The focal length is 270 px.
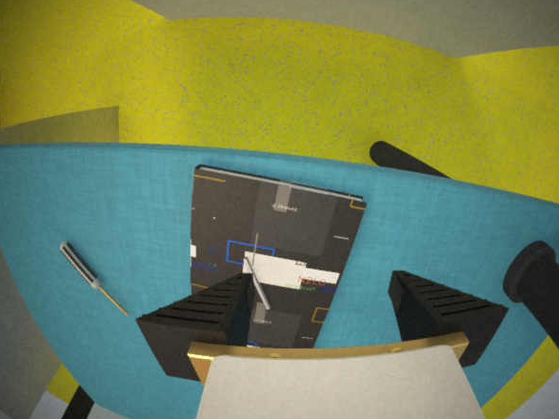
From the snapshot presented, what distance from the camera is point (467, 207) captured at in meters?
0.211

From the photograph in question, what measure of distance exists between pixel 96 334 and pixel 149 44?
986 mm

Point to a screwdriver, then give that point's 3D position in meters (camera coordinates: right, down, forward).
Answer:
[85, 269], at (-0.240, 0.073, 0.261)

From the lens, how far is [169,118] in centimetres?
92.6

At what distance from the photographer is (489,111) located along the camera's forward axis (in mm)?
805

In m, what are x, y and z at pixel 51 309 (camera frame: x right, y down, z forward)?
(-0.411, 0.175, 0.330)

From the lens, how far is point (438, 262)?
9.32 inches

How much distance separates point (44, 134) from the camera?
553mm

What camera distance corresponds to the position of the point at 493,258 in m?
0.232

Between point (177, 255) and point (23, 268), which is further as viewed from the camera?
point (23, 268)

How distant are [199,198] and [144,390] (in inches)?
18.39

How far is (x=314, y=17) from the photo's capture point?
70.5cm

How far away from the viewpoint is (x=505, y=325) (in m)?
0.279

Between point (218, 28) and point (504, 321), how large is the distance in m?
1.120

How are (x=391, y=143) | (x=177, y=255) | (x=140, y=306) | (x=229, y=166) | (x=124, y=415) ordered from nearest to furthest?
(x=229, y=166), (x=177, y=255), (x=140, y=306), (x=124, y=415), (x=391, y=143)

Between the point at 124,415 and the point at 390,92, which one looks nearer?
the point at 124,415

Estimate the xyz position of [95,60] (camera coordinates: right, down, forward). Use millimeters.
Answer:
(-809, -631, 831)

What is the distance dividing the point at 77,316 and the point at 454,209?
1.768ft

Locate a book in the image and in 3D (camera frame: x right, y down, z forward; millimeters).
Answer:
[276, 247], at (-3, 32, 223)
